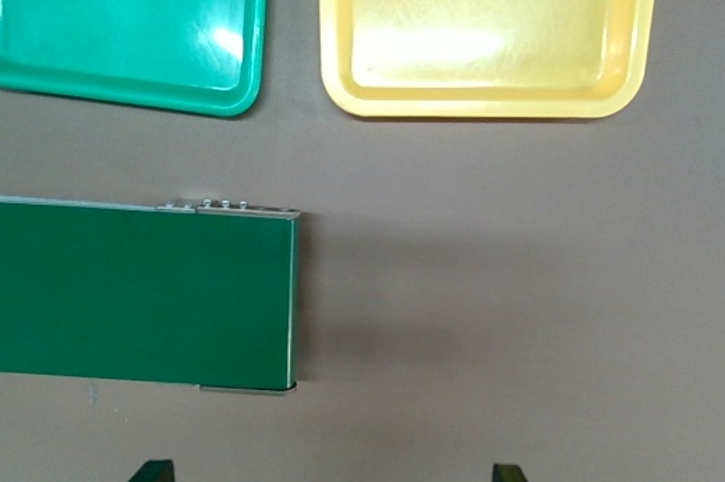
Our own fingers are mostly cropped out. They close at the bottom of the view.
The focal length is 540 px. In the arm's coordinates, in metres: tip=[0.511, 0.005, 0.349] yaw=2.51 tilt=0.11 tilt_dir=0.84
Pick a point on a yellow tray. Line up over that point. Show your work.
Yellow tray: at (520, 31)
Where the gripper would land: (363, 258)
Gap right in the image ≈ 0.136 m
Gap up in the image ≈ 0.197 m
Image right, in the arm's axes = (cos(yaw), sin(yaw)) = (cos(2.51), sin(2.51)) = (-0.807, 0.590)
Image up, in the arm's axes = (-sin(yaw), cos(yaw)) = (-0.590, -0.807)
Move = gap right × image right + gap up × image up = 0.136 × (-0.807, 0.590) + 0.197 × (-0.590, -0.807) = (-0.226, -0.079) m
New position = tip + move = (0.511, 0.005) + (-0.226, -0.079) = (0.285, -0.074) m
Length of the move = √((-0.226)² + (-0.079)²) = 0.239 m
Already lined up (within 0.02 m)? 0.239 ≥ 0.02, so no
